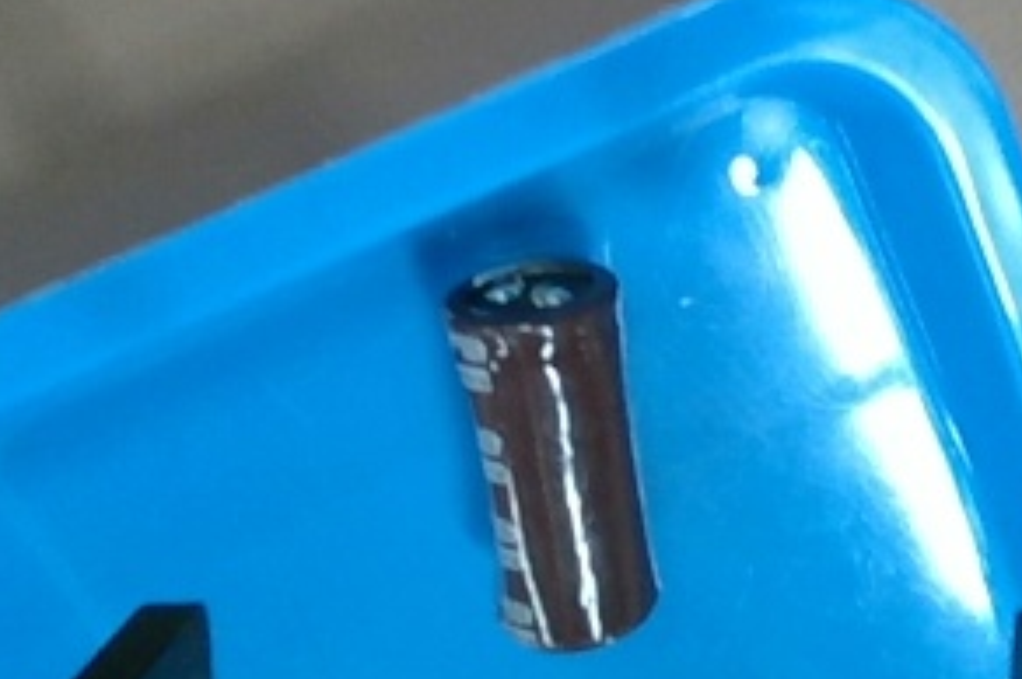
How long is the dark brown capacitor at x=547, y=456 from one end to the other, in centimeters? Approx. 6.6 cm
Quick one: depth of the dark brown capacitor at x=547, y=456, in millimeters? Approx. 221 mm
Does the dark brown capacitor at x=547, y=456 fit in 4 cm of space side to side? Yes
